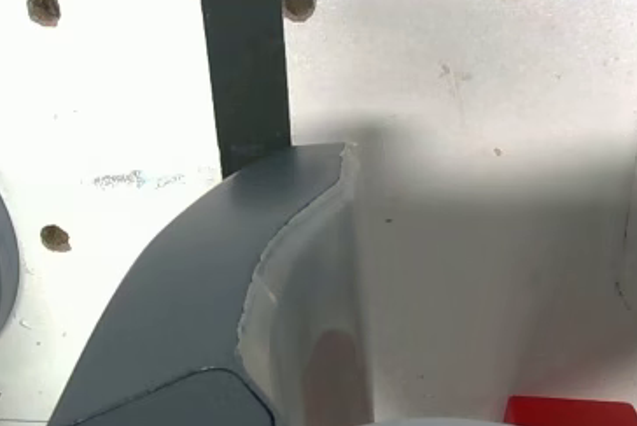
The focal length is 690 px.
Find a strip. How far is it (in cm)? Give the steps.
Location: (245, 65)
Endpoints: (209, 69), (286, 61)
Size in pixels = sqrt((286 - 209)^2 + (69 - 61)^2) = 77 px
Actual size: about 2.0 cm
Depth = focal length * actual size / size in pixels = 690 * 2.0 / 77 = 17.9 cm
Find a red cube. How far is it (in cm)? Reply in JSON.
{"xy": [580, 423], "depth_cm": 21.3}
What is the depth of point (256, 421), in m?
0.071
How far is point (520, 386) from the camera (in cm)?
21.6
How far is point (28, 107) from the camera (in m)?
0.183
